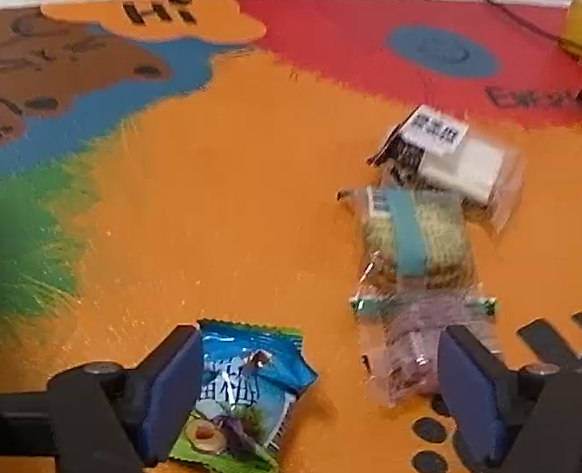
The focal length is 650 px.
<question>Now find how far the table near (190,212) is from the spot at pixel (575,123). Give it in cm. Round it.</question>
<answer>30 cm</answer>
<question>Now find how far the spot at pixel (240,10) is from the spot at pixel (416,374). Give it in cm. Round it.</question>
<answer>35 cm</answer>
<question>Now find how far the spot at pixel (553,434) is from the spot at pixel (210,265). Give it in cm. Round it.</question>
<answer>21 cm</answer>
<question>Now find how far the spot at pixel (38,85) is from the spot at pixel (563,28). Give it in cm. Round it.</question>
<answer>47 cm</answer>
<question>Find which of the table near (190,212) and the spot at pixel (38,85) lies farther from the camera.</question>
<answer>The spot at pixel (38,85)</answer>
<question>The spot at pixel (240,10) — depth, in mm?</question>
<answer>484 mm</answer>
